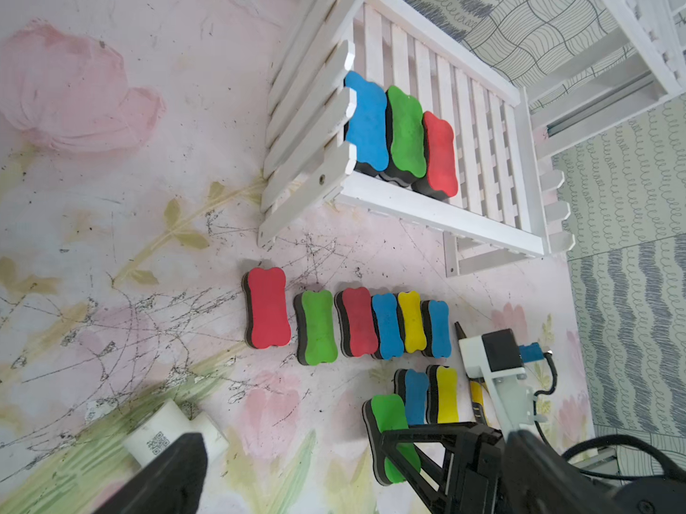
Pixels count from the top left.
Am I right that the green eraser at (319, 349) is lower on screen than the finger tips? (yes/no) No.
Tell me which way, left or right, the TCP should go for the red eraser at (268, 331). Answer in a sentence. The lateral correction needed for the red eraser at (268, 331) is to the left.
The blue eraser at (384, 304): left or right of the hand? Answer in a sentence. The blue eraser at (384, 304) is positioned to the gripper's right.
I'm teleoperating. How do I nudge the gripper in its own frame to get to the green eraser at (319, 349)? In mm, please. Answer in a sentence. Measured from the fingertips in the gripper's own frame, the green eraser at (319, 349) lies 37 mm left, 122 mm down and 189 mm forward.
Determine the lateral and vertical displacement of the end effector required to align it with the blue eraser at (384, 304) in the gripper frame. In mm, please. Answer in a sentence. The sideways and vertical offset from the gripper's axis to the blue eraser at (384, 304) is 35 mm right and 116 mm down.
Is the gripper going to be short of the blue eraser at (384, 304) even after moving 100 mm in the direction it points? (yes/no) Yes.
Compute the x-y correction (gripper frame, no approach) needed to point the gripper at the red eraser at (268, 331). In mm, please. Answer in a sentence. To center the red eraser at (268, 331) on the tool axis, the gripper moves 80 mm left and 92 mm down.
